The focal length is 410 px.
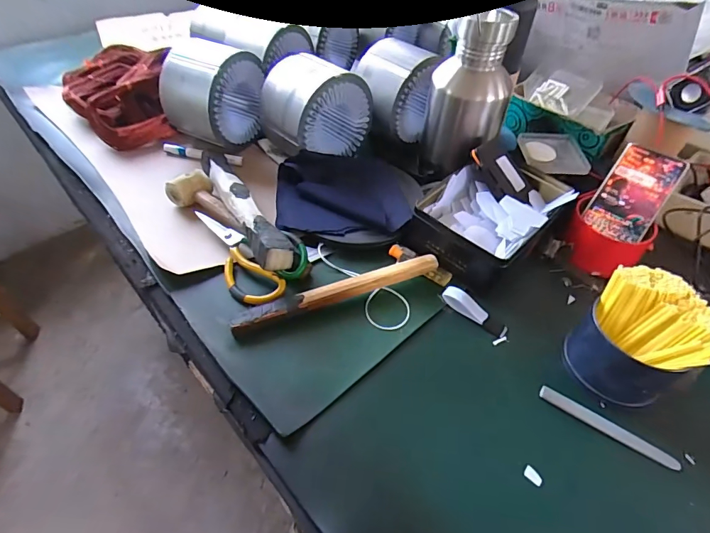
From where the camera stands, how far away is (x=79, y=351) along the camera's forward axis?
1255 mm

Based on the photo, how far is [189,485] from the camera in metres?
1.022

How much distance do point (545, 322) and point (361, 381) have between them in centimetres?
24.0

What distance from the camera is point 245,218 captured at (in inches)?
19.97

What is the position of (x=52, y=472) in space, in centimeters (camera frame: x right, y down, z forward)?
(-75.2, 51.3, 101.9)

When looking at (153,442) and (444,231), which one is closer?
(444,231)

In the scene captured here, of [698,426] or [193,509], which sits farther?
[193,509]

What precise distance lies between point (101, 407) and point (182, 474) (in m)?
0.303

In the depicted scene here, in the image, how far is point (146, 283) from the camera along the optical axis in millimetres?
505

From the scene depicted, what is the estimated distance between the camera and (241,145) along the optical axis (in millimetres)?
726

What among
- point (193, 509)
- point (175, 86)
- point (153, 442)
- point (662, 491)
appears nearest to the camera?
point (662, 491)

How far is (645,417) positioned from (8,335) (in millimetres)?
1557

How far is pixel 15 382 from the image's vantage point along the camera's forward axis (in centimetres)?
117.3

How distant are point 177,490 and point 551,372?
97.2cm

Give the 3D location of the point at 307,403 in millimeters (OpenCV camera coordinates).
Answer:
(-47, 135, 404)

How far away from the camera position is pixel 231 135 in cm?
69.6

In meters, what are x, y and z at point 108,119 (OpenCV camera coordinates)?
(-0.473, -0.281, 0.784)

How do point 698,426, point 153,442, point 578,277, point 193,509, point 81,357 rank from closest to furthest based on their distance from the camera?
point 698,426, point 578,277, point 193,509, point 153,442, point 81,357

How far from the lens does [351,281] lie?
504 millimetres

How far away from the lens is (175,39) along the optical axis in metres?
1.103

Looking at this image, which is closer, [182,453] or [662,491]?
[662,491]

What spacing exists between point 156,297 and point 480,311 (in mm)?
390

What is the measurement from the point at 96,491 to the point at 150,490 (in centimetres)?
12.7
